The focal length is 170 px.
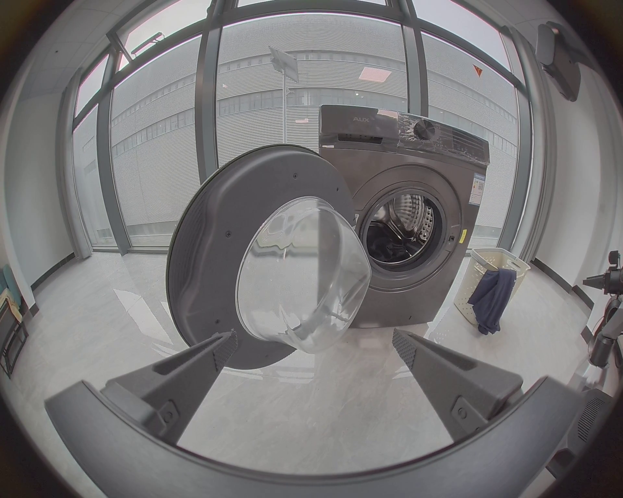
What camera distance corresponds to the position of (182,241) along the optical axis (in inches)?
6.21

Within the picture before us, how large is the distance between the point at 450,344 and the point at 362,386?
479 mm

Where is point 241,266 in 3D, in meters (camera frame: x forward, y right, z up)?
(0.211, -0.092, -0.023)

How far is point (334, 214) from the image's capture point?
31.1 centimetres

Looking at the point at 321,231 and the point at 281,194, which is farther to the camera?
the point at 321,231

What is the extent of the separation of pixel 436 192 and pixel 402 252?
281 mm

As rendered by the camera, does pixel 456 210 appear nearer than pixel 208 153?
Yes

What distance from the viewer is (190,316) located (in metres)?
0.166

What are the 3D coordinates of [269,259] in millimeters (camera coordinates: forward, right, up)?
(224, -56, -15)

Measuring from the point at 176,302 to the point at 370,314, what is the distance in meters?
0.689

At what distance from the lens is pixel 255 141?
3.389 ft

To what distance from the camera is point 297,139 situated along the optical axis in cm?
103.2

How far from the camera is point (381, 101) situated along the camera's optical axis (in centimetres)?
88.3

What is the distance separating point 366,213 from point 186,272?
46.9 centimetres

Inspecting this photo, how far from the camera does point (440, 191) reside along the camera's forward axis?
0.441 metres

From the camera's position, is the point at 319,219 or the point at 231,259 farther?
the point at 319,219

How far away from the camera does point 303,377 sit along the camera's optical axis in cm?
52.3

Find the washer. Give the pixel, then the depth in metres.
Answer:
(415, 161), 0.402 metres
